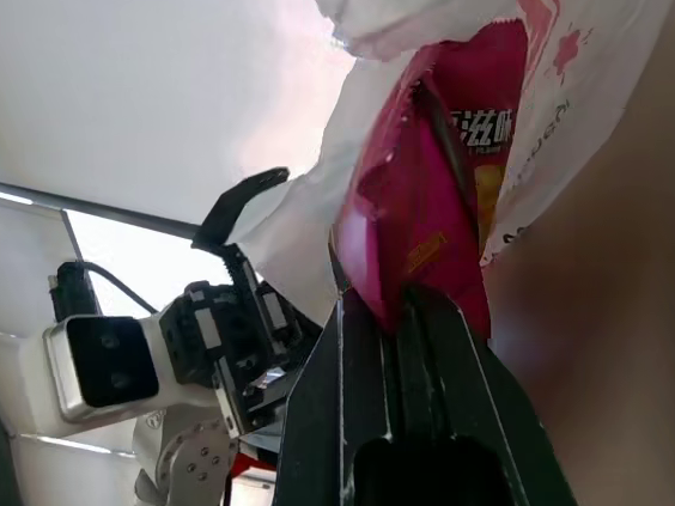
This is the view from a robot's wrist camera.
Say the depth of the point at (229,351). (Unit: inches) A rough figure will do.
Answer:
About 8 in
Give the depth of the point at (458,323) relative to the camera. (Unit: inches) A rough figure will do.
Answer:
About 3 in
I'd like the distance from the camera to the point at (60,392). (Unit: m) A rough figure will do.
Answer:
About 0.19 m
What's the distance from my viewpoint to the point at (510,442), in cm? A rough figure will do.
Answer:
About 6 cm
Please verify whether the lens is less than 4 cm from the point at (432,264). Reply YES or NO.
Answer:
NO
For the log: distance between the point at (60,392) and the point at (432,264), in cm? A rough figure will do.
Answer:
About 17 cm
